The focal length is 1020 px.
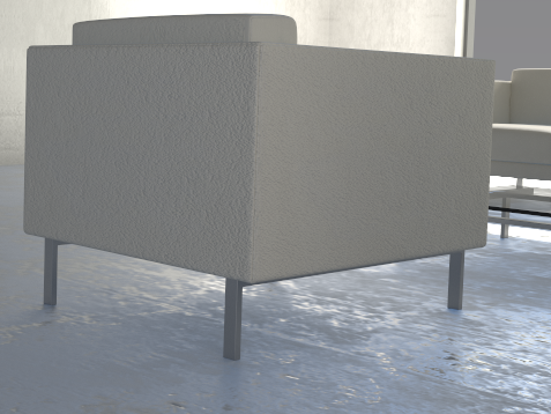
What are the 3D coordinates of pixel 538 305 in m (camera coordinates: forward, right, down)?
(2.59, 0.64, 0.24)

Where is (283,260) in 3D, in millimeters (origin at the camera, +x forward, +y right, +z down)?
(1926, 14, 100)

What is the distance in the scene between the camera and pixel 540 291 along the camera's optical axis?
109 inches

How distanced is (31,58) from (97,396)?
94 centimetres

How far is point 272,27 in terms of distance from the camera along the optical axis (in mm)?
1967

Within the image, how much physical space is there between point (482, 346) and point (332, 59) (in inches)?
26.3

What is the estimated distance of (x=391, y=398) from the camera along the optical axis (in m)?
1.75

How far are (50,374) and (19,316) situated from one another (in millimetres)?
458

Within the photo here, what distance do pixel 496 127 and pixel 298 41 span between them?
11.9 feet

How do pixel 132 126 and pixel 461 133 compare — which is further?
pixel 461 133

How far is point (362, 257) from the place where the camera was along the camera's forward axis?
6.90 feet

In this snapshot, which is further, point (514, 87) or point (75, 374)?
point (514, 87)

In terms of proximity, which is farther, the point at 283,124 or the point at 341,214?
the point at 341,214

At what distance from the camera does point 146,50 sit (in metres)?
2.03

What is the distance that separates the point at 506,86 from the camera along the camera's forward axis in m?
5.27

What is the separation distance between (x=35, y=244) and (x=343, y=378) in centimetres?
161

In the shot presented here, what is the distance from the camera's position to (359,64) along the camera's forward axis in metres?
2.03

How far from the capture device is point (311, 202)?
1.97 metres

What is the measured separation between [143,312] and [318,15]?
6.23 m

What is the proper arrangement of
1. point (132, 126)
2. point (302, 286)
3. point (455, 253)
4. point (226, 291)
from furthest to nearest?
1. point (302, 286)
2. point (455, 253)
3. point (132, 126)
4. point (226, 291)

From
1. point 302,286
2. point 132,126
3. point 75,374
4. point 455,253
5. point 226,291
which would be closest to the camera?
point 75,374

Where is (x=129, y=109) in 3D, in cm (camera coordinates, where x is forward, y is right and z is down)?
(207, -30, -20)

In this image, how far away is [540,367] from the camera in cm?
200
